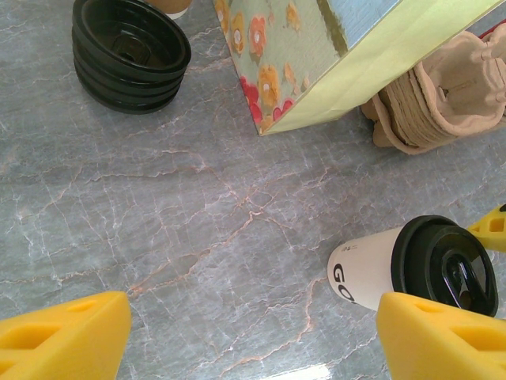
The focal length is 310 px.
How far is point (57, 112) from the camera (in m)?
0.266
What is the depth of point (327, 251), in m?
0.329
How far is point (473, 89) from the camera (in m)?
0.327
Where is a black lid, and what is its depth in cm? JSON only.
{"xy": [441, 264], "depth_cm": 21.4}
